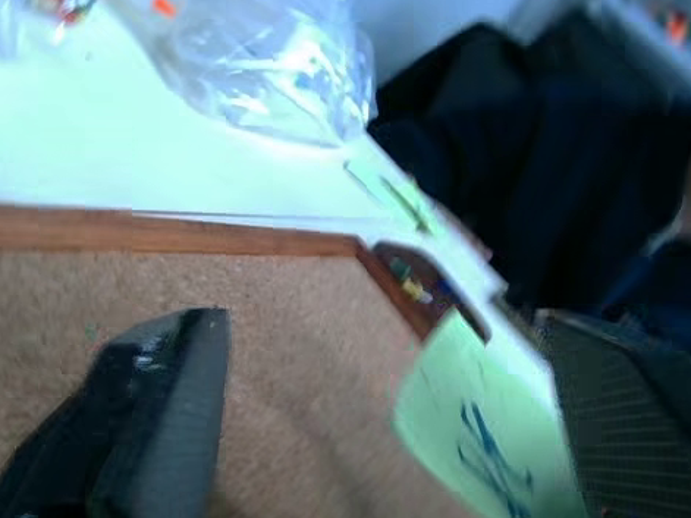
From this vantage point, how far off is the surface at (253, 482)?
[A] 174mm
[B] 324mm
[A]
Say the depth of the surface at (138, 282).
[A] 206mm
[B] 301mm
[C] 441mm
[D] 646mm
[A]
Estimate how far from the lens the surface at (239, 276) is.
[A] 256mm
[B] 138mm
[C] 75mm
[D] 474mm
[A]
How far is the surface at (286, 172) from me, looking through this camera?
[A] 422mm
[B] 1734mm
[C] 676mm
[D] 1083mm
[A]
